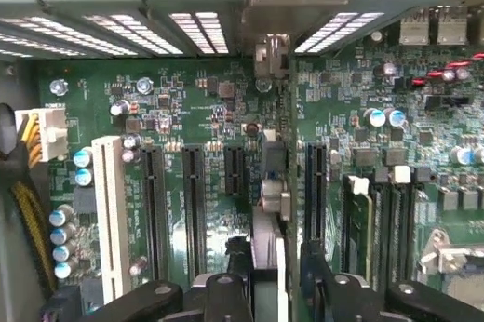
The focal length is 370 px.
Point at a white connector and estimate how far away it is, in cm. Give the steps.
Position in the image: (51, 118)
Endpoints: (39, 108), (44, 161)
Apparent span = √((44 − 39)² + (161 − 108)²) = 53 px
True span ≈ 2.3 cm
Distance = focal length × true span ÷ apparent span = 370 × 2.3 ÷ 53 = 16.1 cm
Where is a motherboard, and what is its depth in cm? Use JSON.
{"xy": [423, 155], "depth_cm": 19.0}
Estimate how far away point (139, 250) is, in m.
0.191
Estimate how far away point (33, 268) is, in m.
0.183
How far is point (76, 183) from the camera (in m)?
0.186
